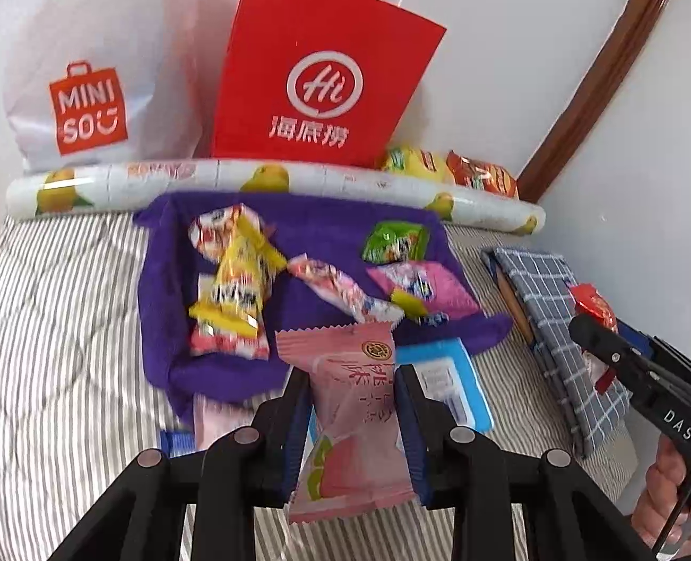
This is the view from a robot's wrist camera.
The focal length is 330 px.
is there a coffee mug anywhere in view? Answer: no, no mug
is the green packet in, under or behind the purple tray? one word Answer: in
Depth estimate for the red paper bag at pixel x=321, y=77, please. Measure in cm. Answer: Around 30.5 cm.
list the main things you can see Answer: snack packets, purple tray, two bags, fruit-print roll, checked cloth, grippers
